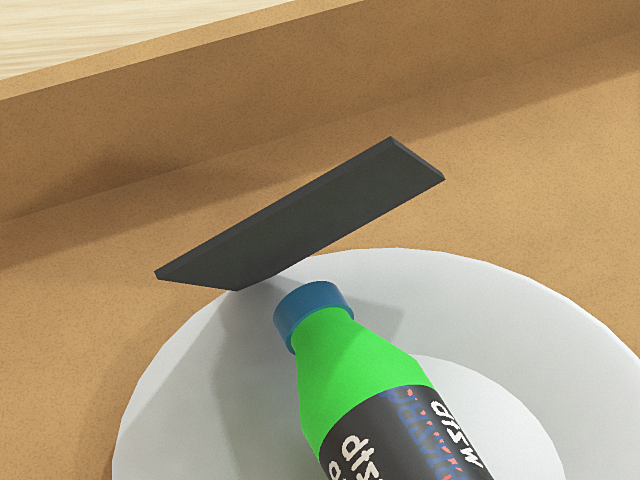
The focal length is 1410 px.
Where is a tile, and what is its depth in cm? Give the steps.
Pixel: (306, 219)
Edge pixels: (191, 284), (419, 157)
Apparent span = √((419 - 191)² + (284 - 157)²) = 261 px
Real span ≈ 10.1 cm
Distance = focal length · real span / apparent span = 1410 · 10.1 / 261 = 54.6 cm
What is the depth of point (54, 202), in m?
0.65
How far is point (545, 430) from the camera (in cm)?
57.0
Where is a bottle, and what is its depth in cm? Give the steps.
Pixel: (367, 397)
Edge pixels: (307, 440), (420, 367)
Apparent span = √((420 - 307)² + (440 - 367)²) = 135 px
Real span ≈ 5.0 cm
Distance = focal length · real span / apparent span = 1410 · 5.0 / 135 = 52.2 cm
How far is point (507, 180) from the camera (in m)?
0.67
